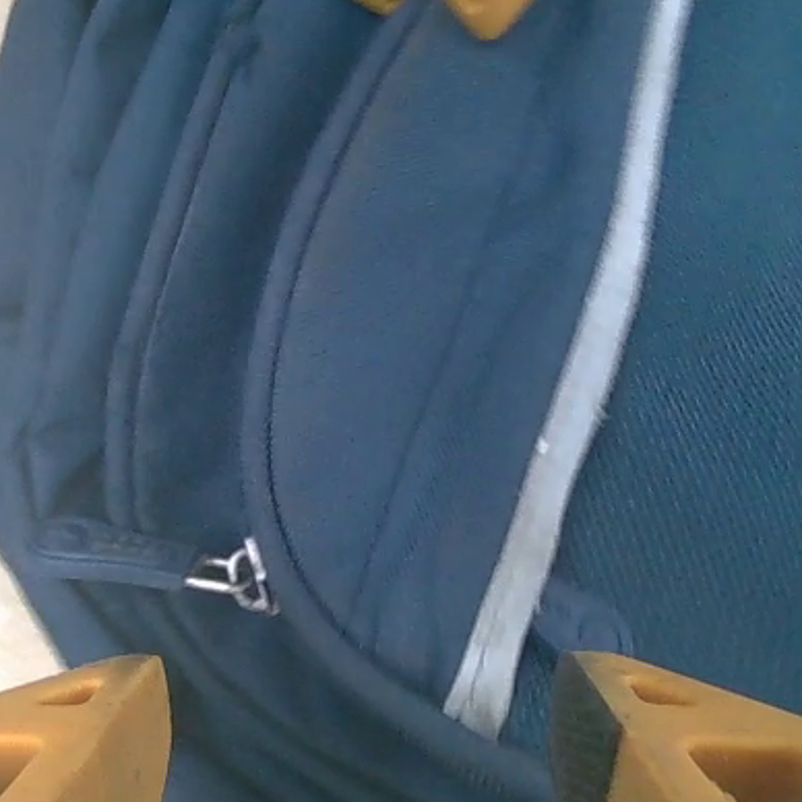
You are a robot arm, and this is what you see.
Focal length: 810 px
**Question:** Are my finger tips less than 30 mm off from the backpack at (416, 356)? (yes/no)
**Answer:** no

